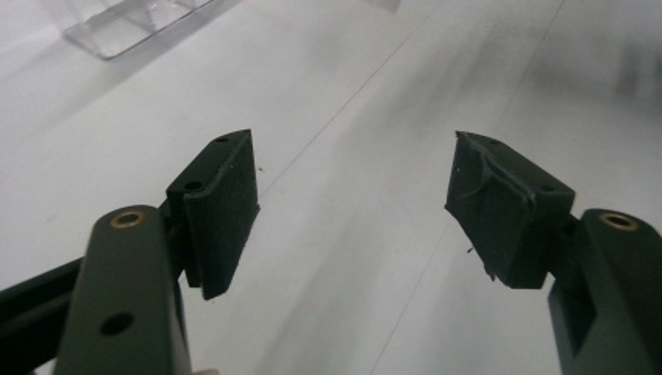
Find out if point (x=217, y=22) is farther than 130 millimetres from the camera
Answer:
Yes
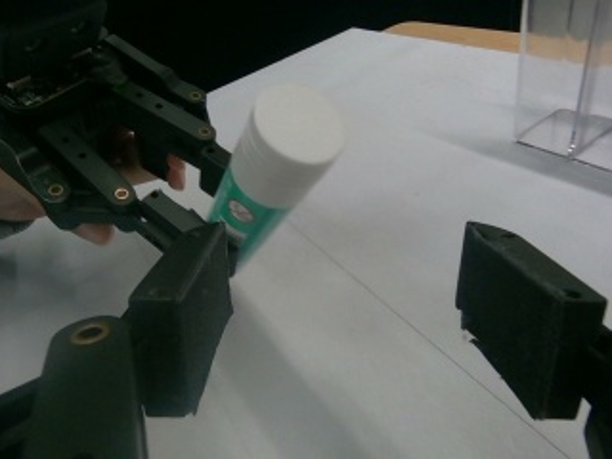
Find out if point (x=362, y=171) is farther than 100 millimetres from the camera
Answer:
Yes
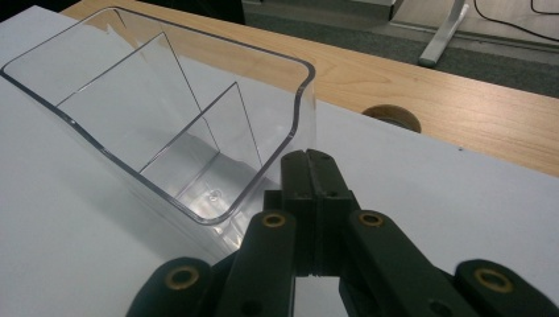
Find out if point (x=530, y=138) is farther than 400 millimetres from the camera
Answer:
No
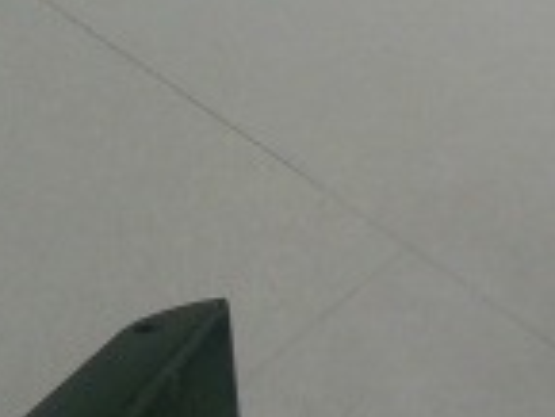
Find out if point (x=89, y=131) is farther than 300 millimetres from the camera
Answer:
No
